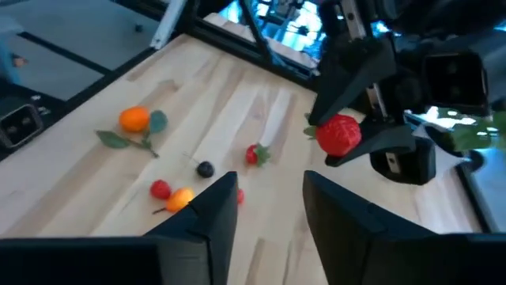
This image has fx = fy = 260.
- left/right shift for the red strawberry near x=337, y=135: Right 2.0 inches
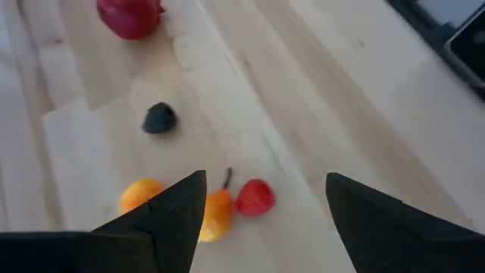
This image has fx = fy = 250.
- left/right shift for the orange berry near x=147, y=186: Left 2.9 inches
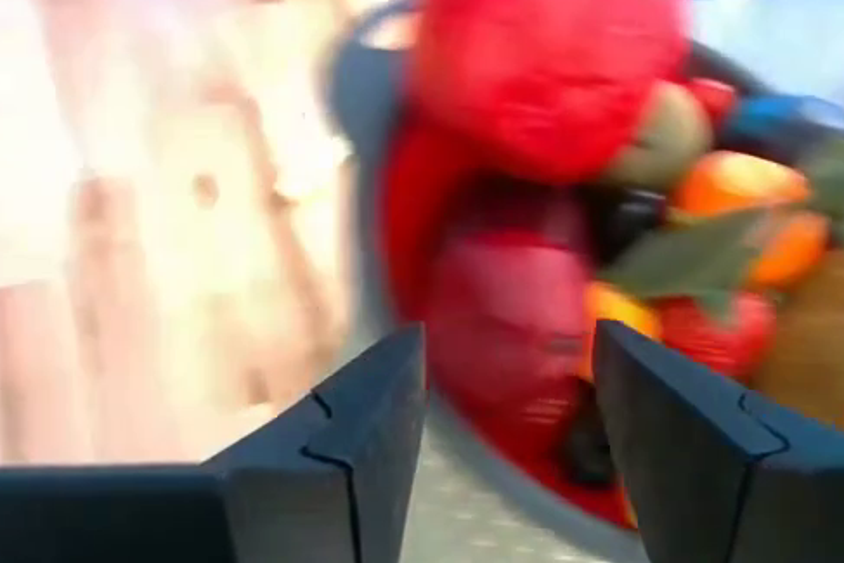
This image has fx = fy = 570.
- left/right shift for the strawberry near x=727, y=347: Right 2.3 inches
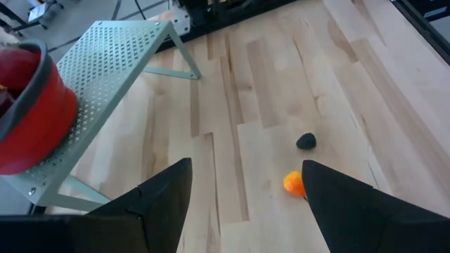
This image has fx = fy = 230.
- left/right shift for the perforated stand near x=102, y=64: Left 8.6 inches
